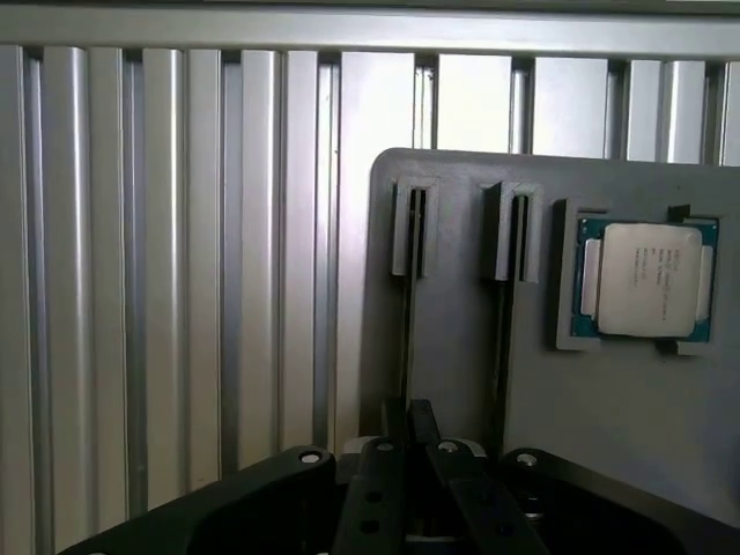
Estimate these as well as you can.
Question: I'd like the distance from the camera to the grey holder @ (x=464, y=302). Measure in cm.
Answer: Roughly 18.6 cm.

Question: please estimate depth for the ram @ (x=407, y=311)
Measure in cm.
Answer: Depth: 18.2 cm.

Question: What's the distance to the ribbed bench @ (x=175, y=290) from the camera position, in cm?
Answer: About 18.8 cm from the camera.

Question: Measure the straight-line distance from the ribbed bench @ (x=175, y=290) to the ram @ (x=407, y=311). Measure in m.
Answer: Roughly 0.096 m in a straight line.

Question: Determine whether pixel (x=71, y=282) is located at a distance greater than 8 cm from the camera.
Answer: yes

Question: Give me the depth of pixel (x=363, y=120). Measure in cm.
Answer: 18.8 cm or so.

